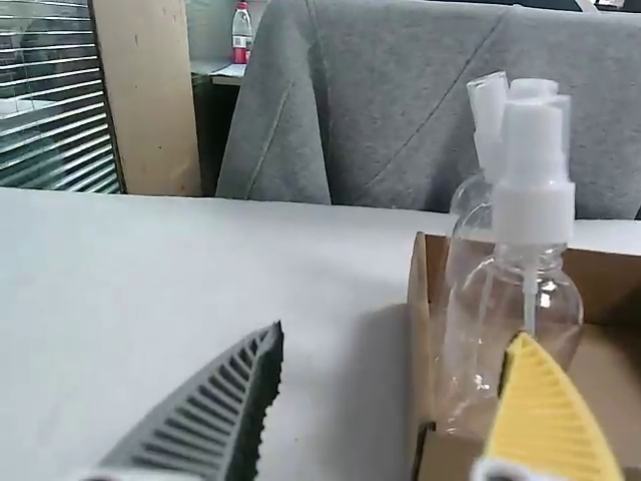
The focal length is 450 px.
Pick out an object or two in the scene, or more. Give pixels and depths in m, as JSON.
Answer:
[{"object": "grey upholstered seat", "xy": [400, 110], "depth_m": 0.459}]

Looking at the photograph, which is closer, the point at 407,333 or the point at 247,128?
the point at 407,333

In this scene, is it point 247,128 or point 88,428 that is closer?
point 88,428

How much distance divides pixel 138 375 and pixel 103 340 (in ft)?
0.151

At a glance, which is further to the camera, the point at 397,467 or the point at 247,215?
the point at 247,215

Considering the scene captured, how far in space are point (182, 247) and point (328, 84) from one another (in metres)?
0.217

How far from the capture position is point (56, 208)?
1.520 ft

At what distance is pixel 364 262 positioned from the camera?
38.8 cm

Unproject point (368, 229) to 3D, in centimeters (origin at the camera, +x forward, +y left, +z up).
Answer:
(44.8, -4.5, 1.2)

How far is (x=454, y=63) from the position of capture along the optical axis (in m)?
0.435

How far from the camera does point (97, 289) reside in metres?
0.334

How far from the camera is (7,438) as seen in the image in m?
0.221

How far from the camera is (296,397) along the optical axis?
0.816 feet

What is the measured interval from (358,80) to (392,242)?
0.546ft

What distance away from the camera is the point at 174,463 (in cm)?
7.9

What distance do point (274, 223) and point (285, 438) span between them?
253 mm

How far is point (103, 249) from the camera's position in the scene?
1.270 ft

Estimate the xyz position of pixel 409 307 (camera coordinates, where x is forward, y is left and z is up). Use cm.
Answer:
(31.9, -6.1, -4.6)
